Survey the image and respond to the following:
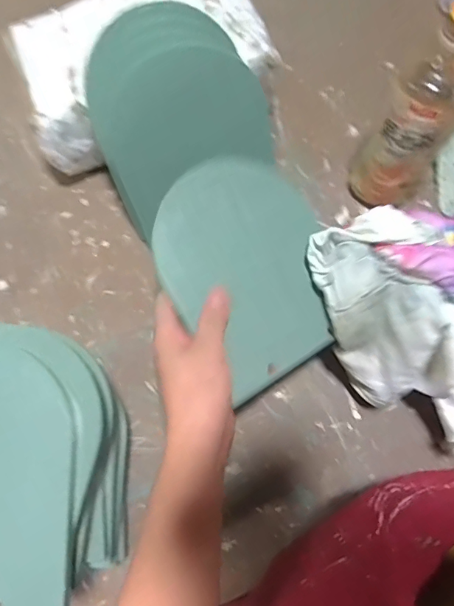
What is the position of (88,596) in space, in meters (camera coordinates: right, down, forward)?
(-0.126, 0.267, 0.398)

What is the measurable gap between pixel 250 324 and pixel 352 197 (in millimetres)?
205

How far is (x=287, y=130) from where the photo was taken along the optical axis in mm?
520

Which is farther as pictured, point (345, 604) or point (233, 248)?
point (233, 248)

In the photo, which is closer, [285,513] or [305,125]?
[285,513]

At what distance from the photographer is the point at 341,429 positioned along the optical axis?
431 millimetres

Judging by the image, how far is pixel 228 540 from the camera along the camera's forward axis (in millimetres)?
402

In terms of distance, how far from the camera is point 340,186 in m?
0.50

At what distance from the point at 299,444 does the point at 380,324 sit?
14.9 centimetres

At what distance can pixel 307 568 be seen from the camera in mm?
257

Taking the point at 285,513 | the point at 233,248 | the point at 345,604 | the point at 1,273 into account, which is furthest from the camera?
the point at 1,273

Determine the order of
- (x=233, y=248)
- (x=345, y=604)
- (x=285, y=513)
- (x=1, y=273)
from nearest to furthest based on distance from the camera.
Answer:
(x=345, y=604) < (x=233, y=248) < (x=285, y=513) < (x=1, y=273)

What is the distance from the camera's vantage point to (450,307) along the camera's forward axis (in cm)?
32.1

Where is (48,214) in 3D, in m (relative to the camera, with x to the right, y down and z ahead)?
(-0.193, -0.095, 0.497)

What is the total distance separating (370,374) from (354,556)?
180mm

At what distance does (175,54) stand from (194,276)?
0.577 feet

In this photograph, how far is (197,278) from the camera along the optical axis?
0.35 metres

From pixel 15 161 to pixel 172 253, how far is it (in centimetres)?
28.5

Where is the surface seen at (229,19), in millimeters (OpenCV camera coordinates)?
(3, -263, 430)

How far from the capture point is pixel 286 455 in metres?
0.42

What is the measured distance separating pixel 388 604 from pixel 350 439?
0.798 feet

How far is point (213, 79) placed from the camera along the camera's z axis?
0.38 meters

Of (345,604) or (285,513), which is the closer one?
(345,604)
